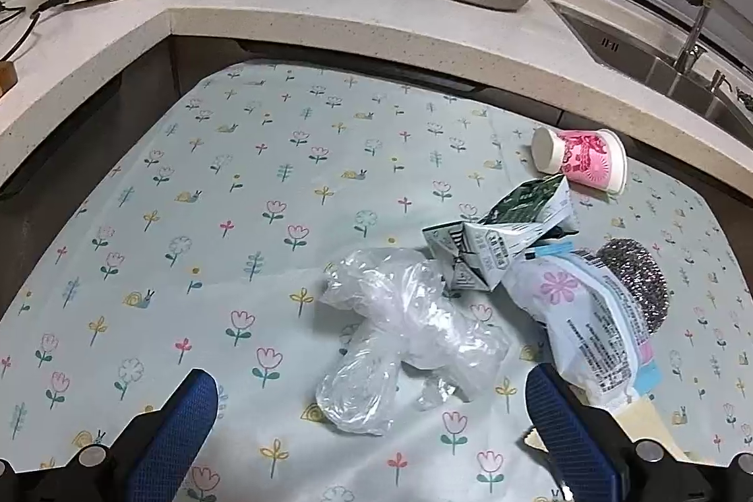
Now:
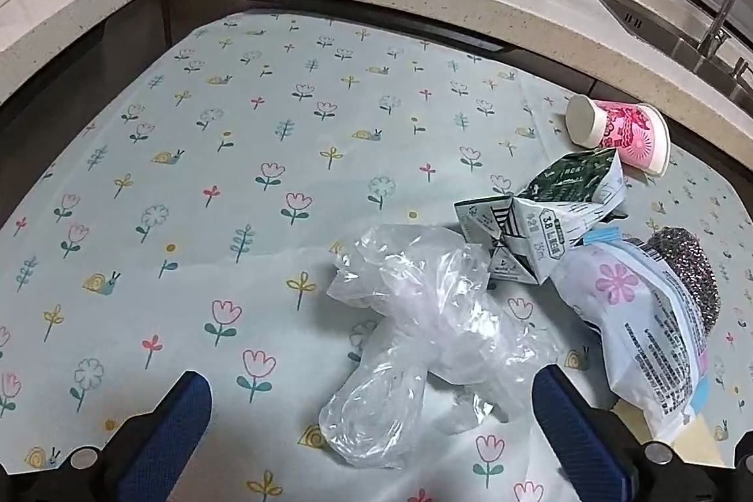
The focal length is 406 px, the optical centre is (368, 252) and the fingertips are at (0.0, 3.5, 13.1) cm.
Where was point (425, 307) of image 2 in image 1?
[395, 309]
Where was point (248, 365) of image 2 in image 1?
[261, 359]
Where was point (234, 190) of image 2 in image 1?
[245, 224]
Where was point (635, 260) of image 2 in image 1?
[576, 268]
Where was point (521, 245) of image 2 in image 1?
[474, 260]
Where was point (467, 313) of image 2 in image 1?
[426, 311]
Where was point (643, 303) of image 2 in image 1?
[582, 302]
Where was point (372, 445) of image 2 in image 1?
[356, 413]
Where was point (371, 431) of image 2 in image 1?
[355, 401]
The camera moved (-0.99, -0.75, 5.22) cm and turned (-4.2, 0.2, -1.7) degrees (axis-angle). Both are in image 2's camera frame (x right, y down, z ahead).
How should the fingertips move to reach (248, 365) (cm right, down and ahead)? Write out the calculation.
Same point in image 1: (261, 359)
Lens distortion: small
Corrected for the turn = (261, 359) rotated by (4.2, -0.2, 1.7) degrees = (259, 325)
Shift in y = 325 - 365 = -40 px
Pixels from centre = 325 - 252 = 73 px
Depth = (focal length * move down - pixels from centre * move ahead) / shift = (406 * (-0.75) - 73 * 5.22) / (-40) = (-304.5 - 381.06) / (-40) = -685.56 / (-40) = 17.1 cm
Right of the camera: about -5.3 cm
Down from the camera: about 5.0 cm
Offset = (right, down, depth) - fingertips = (-5.3, 5.0, 17.1) - (0.0, 3.5, 13.1) = (-5.3, 1.5, 4.0) cm
Between the fingers? no
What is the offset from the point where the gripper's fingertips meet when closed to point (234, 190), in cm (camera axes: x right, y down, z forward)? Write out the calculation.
Same point in image 1: (245, 224)
Lens distortion: too large to triangulate
Estimated depth: about 22.5 cm
Right of the camera: about -7.8 cm
Down from the camera: about -3.6 cm
Offset = (right, down, depth) - fingertips = (-7.8, -3.6, 22.5) - (0.0, 3.5, 13.1) = (-7.8, -7.1, 9.4) cm
Between the fingers? no
